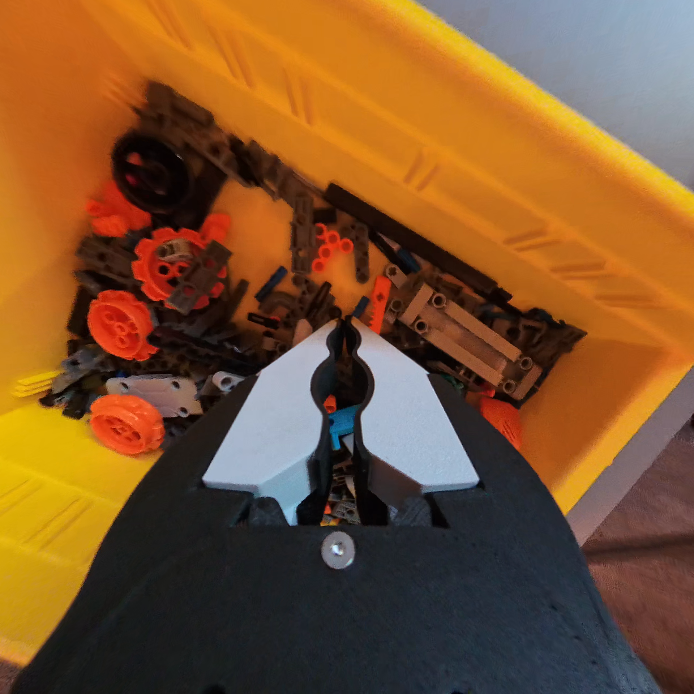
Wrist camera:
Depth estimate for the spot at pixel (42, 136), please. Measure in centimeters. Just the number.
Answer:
11.2
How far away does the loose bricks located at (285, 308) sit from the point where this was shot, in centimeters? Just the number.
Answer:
16.6
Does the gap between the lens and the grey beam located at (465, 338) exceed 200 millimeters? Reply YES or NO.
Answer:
NO
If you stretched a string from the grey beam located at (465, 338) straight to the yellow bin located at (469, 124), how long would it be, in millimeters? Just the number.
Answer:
110
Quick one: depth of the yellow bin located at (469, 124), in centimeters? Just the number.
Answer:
7.2
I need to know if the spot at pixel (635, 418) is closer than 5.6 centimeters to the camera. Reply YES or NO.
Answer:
NO
